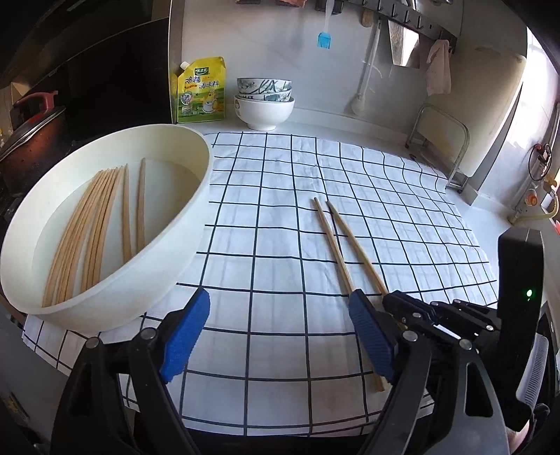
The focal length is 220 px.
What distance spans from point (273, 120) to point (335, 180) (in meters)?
0.20

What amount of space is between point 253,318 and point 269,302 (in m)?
0.02

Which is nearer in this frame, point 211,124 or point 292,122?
point 211,124

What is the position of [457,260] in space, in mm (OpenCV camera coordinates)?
(272, 39, 243)

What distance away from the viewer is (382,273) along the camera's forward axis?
217mm

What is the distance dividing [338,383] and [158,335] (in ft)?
0.46

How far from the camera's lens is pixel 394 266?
22.5cm

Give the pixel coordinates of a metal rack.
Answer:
[441, 147]

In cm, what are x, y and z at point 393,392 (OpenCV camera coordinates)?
(3.4, 4.7, 4.4)

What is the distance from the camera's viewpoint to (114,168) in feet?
0.84

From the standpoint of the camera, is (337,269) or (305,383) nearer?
(305,383)

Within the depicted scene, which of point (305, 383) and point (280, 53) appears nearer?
point (305, 383)

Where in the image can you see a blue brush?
[324,39]

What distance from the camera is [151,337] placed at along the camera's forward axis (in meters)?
0.07

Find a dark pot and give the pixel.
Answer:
(32, 140)

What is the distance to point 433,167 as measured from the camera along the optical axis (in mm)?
425

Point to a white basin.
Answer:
(207,168)

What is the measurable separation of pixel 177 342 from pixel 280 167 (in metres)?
0.30

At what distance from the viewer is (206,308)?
0.356ft

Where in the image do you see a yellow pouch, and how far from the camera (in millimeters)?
(200, 91), 422 millimeters

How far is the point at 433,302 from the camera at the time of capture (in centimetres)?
15.2

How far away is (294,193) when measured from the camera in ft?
0.94
